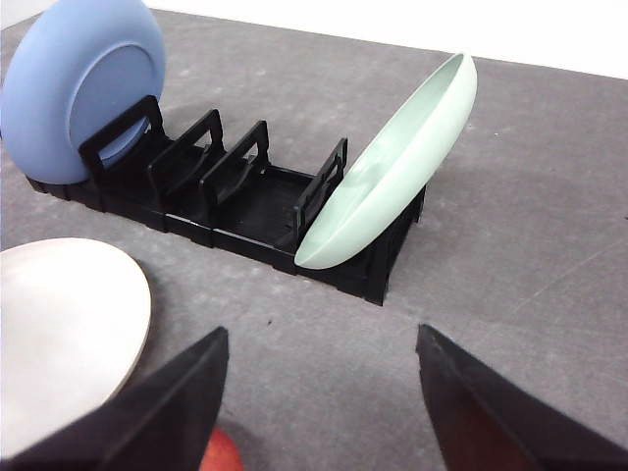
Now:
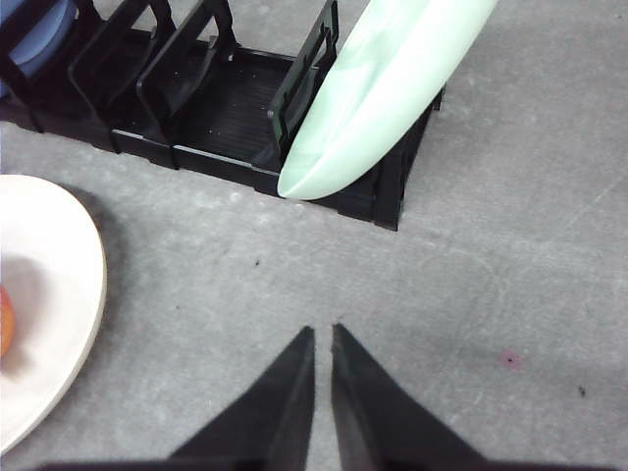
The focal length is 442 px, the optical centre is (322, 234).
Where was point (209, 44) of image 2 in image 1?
[248, 161]
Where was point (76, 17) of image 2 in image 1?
[145, 131]
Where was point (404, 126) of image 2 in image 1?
[390, 215]
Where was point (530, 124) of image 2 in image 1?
[485, 237]
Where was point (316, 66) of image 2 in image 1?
[328, 182]
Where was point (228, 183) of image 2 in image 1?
[251, 260]
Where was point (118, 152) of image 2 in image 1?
[165, 232]
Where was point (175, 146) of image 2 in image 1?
[214, 229]
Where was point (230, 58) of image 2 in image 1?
[262, 172]
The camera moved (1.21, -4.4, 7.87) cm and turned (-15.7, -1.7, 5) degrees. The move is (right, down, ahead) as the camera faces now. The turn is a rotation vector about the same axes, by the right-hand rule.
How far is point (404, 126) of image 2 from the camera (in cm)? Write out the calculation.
Match in image 1: (390, 215)
Lens distortion: small
With the camera's turn undone = (390, 215) rotated by (15.7, 1.7, -5) degrees = (400, 82)
Shift in y = 82 - 126 = -44 px
Pixels from centre = 82 - 234 = -152 px
Depth = (focal length * move down - pixels from centre * move ahead) / shift = (442 * (-4.4) - (-152) * 7.87) / (-44) = (-1944.8 - (-1196.24)) / (-44) = -748.56 / (-44) = 17.0 cm
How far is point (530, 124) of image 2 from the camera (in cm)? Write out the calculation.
Match in image 1: (485, 237)
Lens distortion: small
With the camera's turn undone = (485, 237) rotated by (15.7, 1.7, -5) degrees = (501, 96)
Shift in x = 501 - 530 = -29 px
Pixels from centre = 501 - 322 = 179 px
Depth = (focal length * move right - pixels from centre * move ahead) / shift = (442 * 1.21 - 179 * 7.87) / (-29) = (534.82 - 1408.73) / (-29) = -873.91 / (-29) = 30.1 cm
